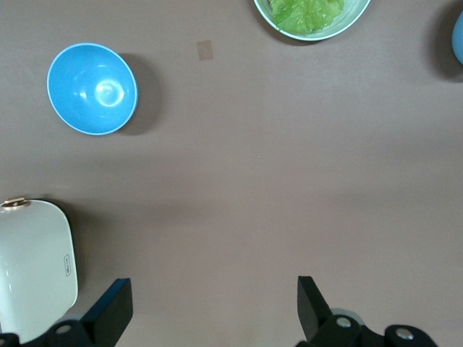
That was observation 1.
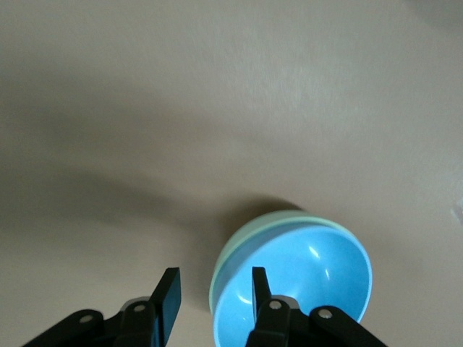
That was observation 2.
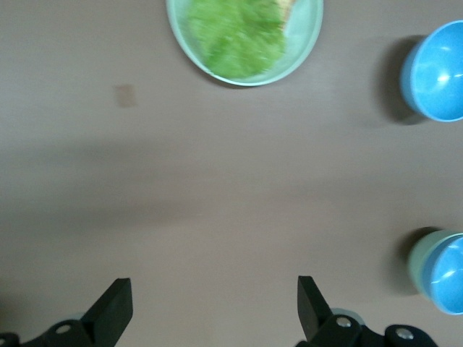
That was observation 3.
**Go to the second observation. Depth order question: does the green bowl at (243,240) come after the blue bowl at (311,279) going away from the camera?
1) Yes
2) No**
2

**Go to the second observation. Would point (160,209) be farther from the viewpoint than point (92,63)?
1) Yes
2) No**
1

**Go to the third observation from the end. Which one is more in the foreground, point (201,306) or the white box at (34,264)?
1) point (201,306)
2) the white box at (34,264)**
2

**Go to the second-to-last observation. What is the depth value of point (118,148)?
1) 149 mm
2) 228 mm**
2

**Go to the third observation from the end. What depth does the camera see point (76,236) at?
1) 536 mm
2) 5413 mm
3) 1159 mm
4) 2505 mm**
1

